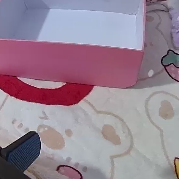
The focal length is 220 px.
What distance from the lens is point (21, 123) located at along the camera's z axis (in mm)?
366

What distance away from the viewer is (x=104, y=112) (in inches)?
14.68

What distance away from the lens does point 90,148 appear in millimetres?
337

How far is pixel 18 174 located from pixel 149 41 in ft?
1.395

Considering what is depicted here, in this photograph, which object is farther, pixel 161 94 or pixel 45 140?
pixel 161 94

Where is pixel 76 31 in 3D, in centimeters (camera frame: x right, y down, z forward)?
(-2.9, -12.5, 46.9)

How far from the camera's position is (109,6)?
0.484 metres

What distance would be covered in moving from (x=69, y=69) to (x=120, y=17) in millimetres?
206

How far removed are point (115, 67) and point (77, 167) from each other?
0.165 m

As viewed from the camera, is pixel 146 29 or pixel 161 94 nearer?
pixel 161 94

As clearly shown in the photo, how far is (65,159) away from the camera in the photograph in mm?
327

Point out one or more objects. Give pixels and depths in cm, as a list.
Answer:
- empty pink box (59,59): 34.9 cm

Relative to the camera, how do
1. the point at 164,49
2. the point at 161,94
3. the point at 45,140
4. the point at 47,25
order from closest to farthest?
the point at 45,140
the point at 161,94
the point at 164,49
the point at 47,25

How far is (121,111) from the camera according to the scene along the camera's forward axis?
37.1 centimetres

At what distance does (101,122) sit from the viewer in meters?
0.363

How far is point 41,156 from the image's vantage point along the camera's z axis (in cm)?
33.1

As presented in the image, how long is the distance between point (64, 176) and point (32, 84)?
191 millimetres

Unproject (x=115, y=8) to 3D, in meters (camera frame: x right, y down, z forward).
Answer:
(0.057, -0.187, 0.483)
